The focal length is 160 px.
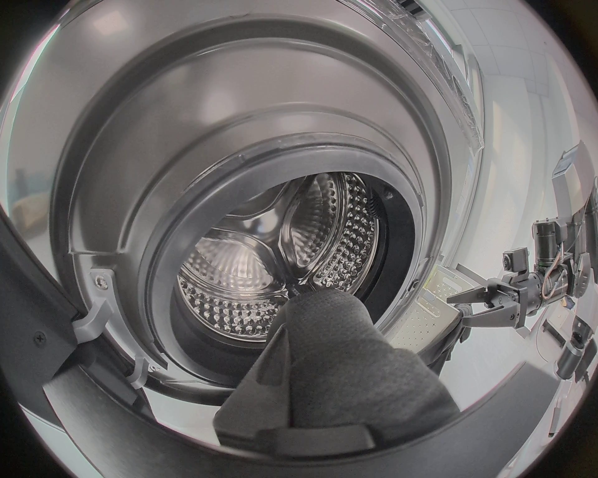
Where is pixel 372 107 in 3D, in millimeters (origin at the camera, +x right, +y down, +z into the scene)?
(53, -93, 89)

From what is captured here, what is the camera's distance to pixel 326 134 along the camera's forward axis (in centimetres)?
8.7

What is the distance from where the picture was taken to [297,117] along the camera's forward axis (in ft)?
0.254

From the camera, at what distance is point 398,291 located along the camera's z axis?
224 millimetres

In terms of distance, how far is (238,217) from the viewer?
369 mm

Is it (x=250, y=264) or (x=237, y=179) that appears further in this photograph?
(x=250, y=264)

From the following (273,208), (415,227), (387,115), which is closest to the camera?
(387,115)

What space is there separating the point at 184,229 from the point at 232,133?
55mm

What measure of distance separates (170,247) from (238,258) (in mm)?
351

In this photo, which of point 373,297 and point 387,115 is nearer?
point 387,115

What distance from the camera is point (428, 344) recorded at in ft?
1.359

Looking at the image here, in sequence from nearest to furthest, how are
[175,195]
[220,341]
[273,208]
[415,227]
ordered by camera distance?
[175,195]
[415,227]
[220,341]
[273,208]

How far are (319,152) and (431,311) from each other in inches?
24.93

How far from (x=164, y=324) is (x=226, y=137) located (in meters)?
0.132

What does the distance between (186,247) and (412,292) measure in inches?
13.72

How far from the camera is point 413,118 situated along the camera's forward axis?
104mm

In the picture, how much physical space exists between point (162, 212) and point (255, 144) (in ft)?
0.196

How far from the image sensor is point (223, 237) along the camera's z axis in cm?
38.0

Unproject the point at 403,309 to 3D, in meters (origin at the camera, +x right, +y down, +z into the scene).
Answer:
(0.212, 0.145, 0.278)

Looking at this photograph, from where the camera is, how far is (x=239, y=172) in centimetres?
7.5

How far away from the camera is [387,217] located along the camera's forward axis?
201mm

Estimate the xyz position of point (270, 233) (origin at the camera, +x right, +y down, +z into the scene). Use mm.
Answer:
(-72, -12, 415)

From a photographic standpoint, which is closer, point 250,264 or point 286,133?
point 286,133
